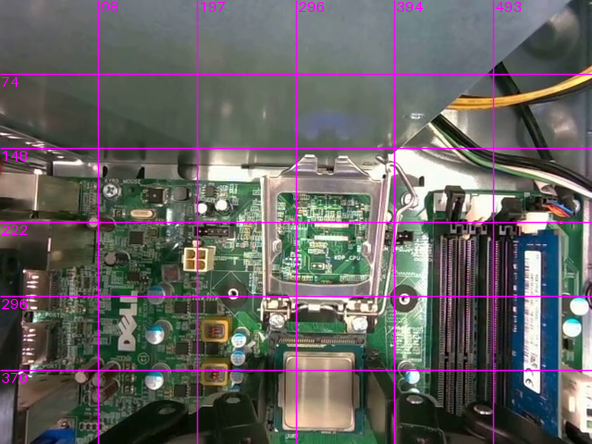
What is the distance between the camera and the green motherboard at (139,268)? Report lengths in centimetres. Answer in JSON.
{"result_cm": 16.1}
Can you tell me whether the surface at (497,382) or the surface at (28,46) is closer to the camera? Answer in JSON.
{"result": "surface at (28,46)"}
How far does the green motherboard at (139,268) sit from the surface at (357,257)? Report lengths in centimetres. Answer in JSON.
{"result_cm": 9.7}
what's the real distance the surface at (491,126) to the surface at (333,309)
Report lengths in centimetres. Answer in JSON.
{"result_cm": 11.6}
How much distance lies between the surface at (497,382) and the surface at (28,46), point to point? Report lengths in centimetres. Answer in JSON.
{"result_cm": 18.9}
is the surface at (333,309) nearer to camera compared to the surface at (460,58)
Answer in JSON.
{"result": false}
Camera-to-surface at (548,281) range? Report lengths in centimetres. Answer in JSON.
{"result_cm": 13.4}
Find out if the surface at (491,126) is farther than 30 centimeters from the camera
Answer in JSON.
{"result": false}
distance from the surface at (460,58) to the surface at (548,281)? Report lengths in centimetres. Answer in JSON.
{"result_cm": 10.6}
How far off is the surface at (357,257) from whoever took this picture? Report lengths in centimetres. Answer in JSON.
{"result_cm": 16.2}
